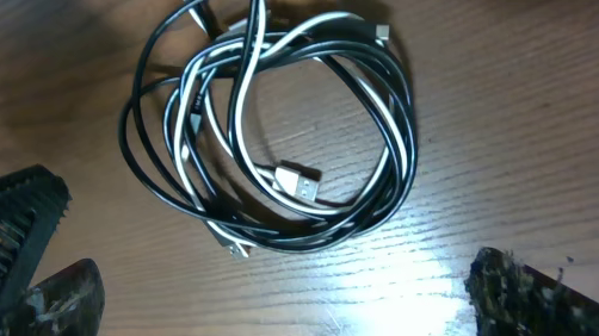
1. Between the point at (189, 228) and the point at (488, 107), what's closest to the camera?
the point at (488, 107)
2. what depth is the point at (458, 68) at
7.3 in
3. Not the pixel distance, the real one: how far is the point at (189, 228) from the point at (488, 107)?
7.5 in
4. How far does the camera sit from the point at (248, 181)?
9.2 in
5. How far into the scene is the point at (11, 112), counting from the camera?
10.4 in
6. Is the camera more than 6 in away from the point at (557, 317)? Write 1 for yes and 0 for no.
0
